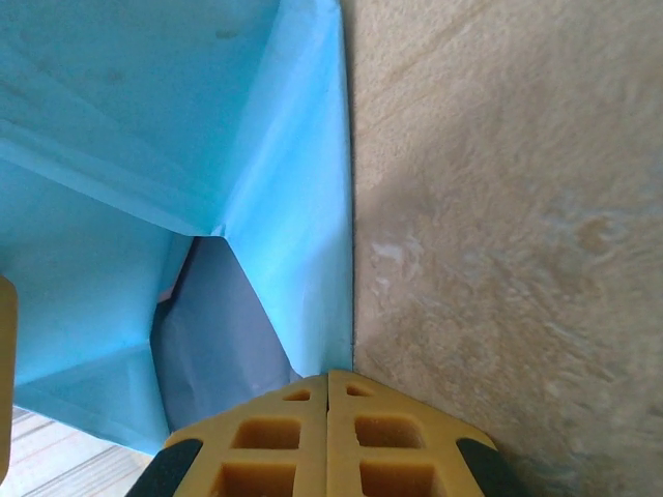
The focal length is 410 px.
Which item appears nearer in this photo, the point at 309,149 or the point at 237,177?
the point at 309,149

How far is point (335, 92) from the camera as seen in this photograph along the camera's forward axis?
6.5 cm

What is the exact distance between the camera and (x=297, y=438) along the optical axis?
7.2cm

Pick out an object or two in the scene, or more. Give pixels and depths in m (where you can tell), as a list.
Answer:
- tabletop [508,228]: 0.051 m
- paper [155,104]

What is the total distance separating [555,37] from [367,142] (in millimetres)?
30

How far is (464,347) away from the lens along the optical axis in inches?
2.45

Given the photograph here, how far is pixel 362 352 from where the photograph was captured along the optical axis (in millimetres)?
83

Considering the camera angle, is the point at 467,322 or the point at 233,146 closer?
the point at 467,322

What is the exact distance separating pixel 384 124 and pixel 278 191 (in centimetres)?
3.2

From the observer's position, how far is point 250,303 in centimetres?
11.5

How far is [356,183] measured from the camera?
70mm

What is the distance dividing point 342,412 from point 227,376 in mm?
79

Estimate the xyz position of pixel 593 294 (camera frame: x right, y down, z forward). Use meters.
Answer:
(0.030, 0.006, 0.046)

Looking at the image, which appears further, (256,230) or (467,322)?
(256,230)

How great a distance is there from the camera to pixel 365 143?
0.215ft

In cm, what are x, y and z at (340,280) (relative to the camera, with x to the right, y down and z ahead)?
(0.2, 0.7, 8.0)

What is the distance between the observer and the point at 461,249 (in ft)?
0.189
